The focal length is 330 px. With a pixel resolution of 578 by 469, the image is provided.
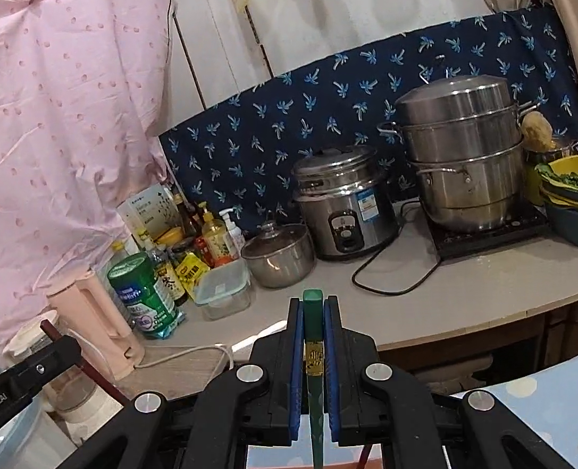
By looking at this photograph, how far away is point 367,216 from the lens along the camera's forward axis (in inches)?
30.60

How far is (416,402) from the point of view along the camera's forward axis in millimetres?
64

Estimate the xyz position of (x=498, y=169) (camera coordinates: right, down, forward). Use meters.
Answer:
(0.419, -0.131, 0.557)

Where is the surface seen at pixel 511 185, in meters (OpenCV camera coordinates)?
(0.468, -0.103, 0.577)

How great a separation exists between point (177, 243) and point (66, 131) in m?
0.496

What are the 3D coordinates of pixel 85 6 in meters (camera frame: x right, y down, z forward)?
(-0.672, -0.716, 0.708)

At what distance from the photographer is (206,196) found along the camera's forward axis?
1.190 metres

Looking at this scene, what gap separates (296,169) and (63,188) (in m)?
0.630

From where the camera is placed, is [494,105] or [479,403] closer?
[479,403]

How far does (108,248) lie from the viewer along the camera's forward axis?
0.871 meters

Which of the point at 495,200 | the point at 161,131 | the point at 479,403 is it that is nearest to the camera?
the point at 479,403

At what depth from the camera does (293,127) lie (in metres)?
0.994

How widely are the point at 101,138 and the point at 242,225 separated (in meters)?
0.603

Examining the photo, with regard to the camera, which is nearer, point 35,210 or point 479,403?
point 479,403

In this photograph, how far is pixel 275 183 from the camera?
1.125 meters

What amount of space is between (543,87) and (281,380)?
105.1 cm

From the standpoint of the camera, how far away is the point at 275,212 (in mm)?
1185

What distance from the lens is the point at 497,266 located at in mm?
570

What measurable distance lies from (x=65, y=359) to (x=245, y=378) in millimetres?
147

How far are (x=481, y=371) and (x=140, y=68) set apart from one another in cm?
154.8

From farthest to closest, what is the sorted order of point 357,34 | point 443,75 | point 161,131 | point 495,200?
point 161,131, point 357,34, point 443,75, point 495,200

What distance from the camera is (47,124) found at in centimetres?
68.4

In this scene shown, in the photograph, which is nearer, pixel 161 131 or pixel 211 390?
pixel 211 390
